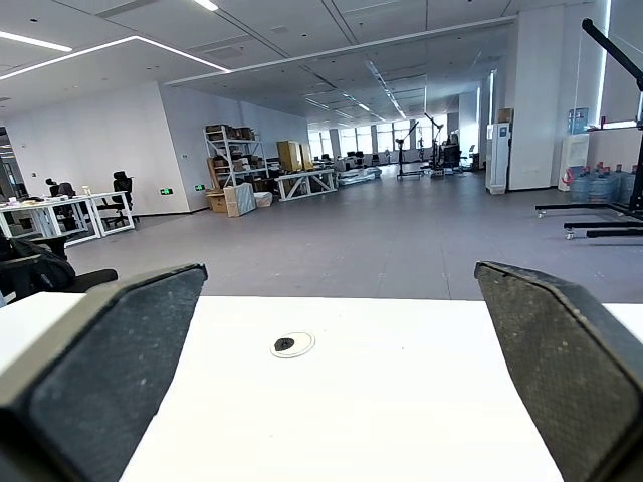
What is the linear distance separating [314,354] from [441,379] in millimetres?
147

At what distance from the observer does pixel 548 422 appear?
65mm

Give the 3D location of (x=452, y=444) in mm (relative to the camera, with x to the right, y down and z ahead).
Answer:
(96, 154, 249)

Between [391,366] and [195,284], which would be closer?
[195,284]

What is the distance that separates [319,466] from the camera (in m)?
0.24

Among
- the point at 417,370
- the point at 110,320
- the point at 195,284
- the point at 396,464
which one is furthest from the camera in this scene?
the point at 417,370

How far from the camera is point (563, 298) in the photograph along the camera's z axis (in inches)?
2.43

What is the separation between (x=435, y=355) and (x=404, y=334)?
2.04 inches

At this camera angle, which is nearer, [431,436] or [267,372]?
[431,436]

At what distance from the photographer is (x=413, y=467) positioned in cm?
23.6

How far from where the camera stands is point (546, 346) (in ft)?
0.21

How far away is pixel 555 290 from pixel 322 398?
28.9cm

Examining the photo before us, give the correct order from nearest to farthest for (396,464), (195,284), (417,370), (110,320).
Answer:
1. (110,320)
2. (195,284)
3. (396,464)
4. (417,370)

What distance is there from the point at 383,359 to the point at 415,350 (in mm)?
41

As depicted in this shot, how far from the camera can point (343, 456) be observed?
0.819ft

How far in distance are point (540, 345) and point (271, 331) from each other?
39.9 cm

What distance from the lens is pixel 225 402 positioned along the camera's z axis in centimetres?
31.7

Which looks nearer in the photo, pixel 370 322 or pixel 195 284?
pixel 195 284

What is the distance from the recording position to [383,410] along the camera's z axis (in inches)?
11.38

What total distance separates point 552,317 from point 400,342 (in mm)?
333

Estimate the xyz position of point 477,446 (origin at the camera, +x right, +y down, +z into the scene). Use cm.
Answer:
(11.5, 15.4, 24.5)

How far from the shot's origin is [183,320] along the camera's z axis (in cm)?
8.4

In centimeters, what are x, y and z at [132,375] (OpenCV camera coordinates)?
(-4.1, 2.5, 6.2)
